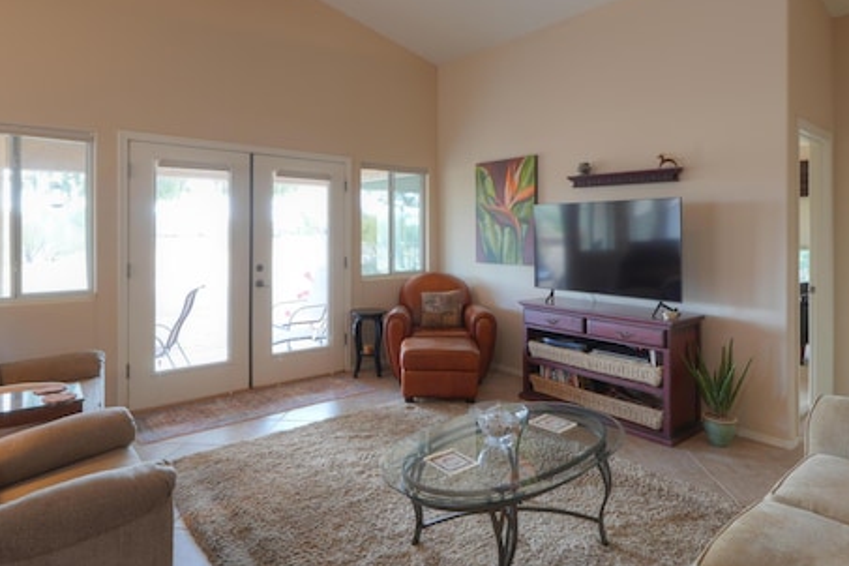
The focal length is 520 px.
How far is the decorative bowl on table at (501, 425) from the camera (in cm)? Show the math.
Opposite edges: (476, 420), (527, 420)
Actual size ≈ 22.8 cm
Size in the image = 527 - 476 = 51 px
Depth = focal length × actual size / size in the image = 520 × 22.8 / 51 = 232.5 cm
